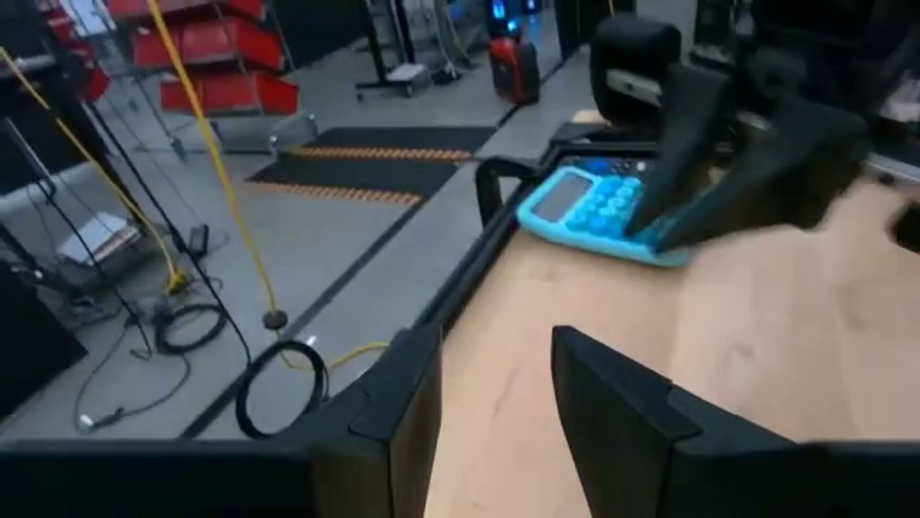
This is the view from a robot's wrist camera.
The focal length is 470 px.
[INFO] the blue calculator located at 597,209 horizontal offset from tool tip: right: 11.0 centimetres
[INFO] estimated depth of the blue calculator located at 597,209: 42.3 centimetres
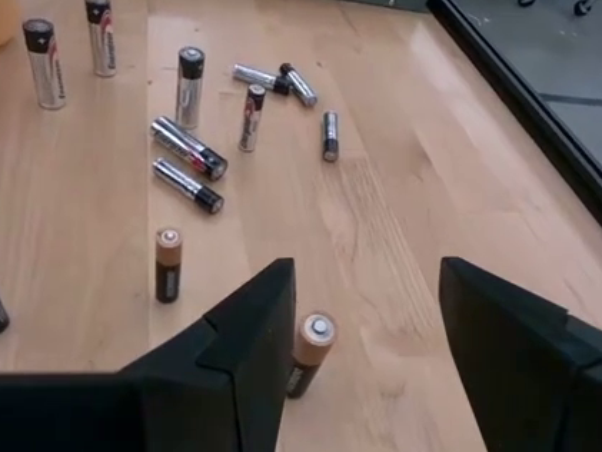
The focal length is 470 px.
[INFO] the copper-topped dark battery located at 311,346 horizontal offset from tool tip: left: 1.5 centimetres
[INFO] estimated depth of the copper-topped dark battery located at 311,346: 16.0 centimetres
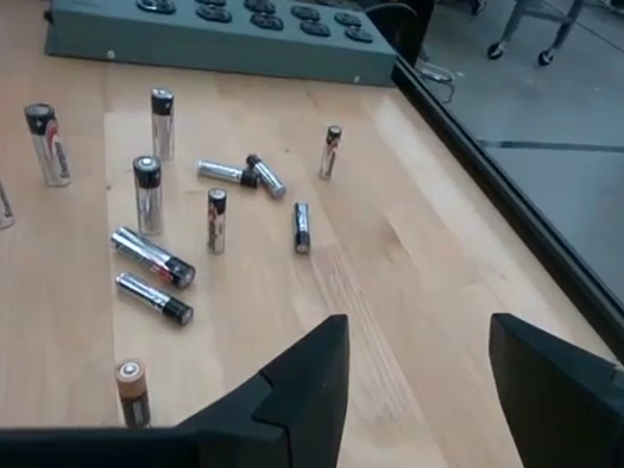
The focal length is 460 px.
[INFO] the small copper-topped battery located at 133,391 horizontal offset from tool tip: left: 10.4 centimetres
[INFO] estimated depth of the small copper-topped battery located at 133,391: 17.6 centimetres
